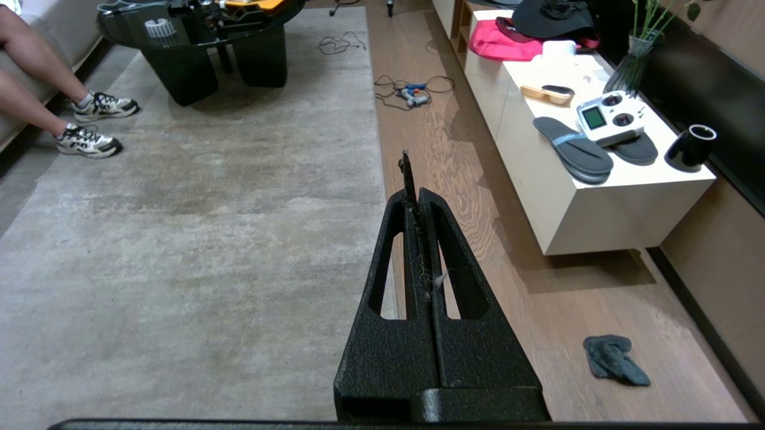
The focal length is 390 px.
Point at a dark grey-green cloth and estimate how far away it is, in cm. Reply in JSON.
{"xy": [615, 358], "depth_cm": 103.3}
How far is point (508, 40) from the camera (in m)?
1.46
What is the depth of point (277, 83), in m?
2.04
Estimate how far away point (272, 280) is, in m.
1.28
